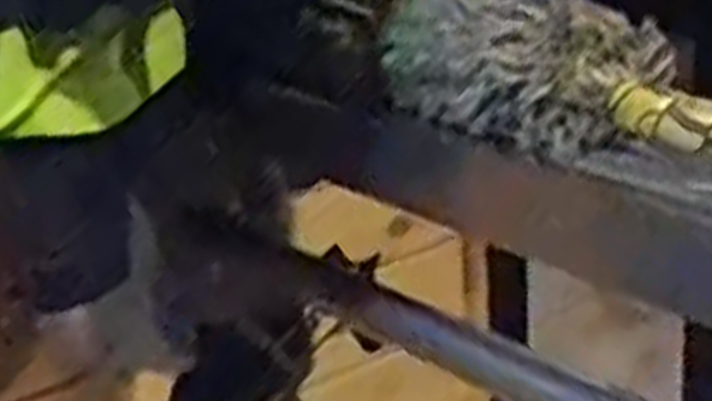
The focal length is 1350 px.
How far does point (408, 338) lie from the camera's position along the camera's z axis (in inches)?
24.43

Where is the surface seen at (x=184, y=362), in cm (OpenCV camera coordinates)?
(-9.5, 9.0, 76.3)

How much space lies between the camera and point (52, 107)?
538 millimetres

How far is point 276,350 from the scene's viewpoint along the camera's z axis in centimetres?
77.5

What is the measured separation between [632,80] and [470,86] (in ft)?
0.204

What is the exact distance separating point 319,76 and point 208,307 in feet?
0.665

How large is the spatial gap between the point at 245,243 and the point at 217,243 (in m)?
0.015

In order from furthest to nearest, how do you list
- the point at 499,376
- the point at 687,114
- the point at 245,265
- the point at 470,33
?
the point at 245,265 → the point at 499,376 → the point at 470,33 → the point at 687,114

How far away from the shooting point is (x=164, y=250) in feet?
2.450

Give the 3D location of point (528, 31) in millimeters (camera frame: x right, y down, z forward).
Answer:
(65, -64, 505)

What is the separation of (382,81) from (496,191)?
0.074 meters

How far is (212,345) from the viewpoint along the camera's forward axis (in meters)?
0.764

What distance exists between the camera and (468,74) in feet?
1.689

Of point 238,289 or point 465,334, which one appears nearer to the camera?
point 465,334

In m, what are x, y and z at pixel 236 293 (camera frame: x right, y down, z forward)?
(-0.066, 0.051, 0.752)

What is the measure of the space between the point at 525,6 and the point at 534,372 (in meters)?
0.156

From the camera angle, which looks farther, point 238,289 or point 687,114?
point 238,289

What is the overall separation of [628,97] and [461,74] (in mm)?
73

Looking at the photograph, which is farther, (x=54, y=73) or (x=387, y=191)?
(x=387, y=191)

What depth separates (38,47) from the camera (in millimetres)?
512

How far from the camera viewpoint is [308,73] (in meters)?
0.602

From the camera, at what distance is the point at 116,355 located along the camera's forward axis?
2.552 ft

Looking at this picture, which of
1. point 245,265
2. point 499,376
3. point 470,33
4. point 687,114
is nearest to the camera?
point 687,114
